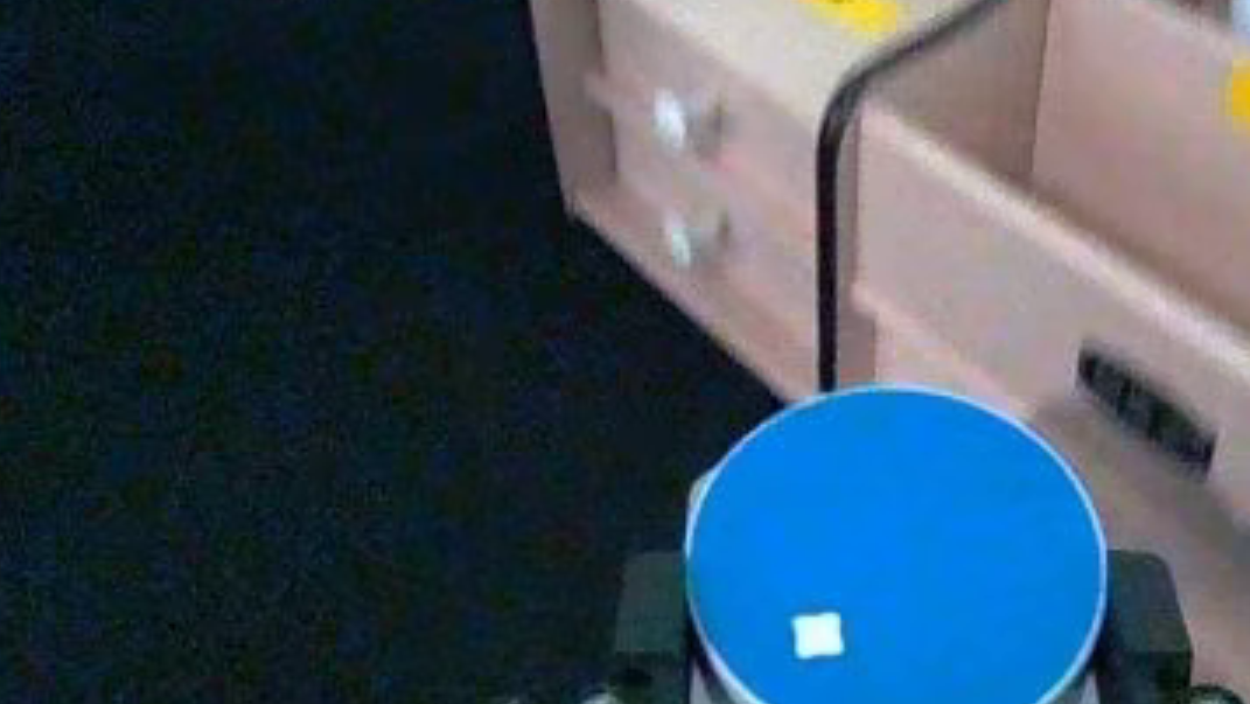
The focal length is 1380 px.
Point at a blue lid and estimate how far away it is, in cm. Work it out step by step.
Position in the image: (905, 513)
Edges: (688, 569), (1104, 569)
Size in pixels = 1104 − 688 = 416 px
True size ≈ 4.5 cm
Depth = focal length × true size ÷ size in pixels = 1380 × 4.5 ÷ 416 = 14.9 cm
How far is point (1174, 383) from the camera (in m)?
0.236
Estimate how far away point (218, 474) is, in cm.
32.1
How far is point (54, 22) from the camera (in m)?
0.476
